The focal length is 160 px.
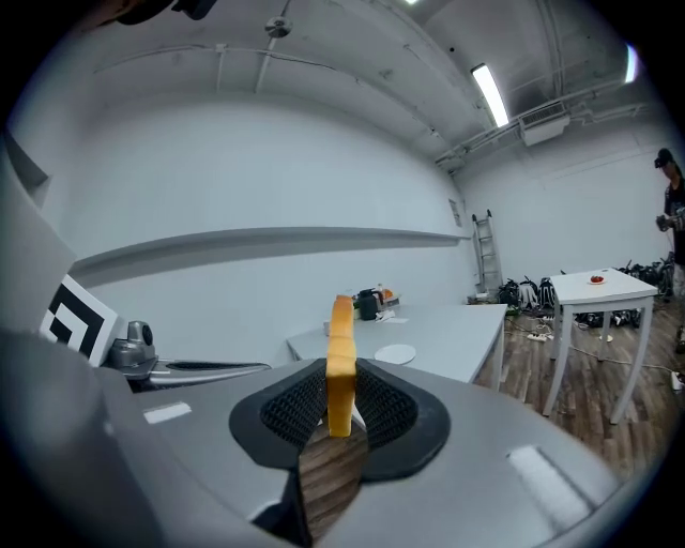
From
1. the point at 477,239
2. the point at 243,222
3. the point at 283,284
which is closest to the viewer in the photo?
the point at 243,222

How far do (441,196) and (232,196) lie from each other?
2.816 meters

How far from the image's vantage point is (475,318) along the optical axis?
646 mm

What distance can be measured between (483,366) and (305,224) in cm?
115.3

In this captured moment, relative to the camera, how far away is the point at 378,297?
1.163 metres

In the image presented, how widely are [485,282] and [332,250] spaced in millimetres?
3191

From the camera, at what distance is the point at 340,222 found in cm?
118.9

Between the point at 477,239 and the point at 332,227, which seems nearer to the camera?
the point at 332,227

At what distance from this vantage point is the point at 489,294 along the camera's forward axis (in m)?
1.917

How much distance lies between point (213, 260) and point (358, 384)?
3.677ft

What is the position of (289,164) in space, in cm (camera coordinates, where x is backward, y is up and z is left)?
(-104.0, 82.6, 40.3)

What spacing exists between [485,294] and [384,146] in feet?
8.192

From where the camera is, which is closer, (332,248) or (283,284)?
(283,284)

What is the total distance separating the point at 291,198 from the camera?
1021 mm

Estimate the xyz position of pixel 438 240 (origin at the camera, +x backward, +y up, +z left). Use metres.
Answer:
(-2.175, 0.510, -1.407)

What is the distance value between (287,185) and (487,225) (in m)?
3.538

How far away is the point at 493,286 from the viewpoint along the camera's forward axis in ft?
8.024

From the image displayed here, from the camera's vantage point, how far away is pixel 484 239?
2.556 m

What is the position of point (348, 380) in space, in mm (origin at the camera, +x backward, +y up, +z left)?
(-97, -71, -3)

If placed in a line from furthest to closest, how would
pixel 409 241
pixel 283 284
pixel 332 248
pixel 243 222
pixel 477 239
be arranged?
1. pixel 477 239
2. pixel 409 241
3. pixel 332 248
4. pixel 283 284
5. pixel 243 222

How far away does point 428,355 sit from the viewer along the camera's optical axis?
1.580ft

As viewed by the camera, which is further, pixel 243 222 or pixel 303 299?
pixel 303 299

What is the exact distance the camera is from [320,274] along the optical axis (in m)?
1.208
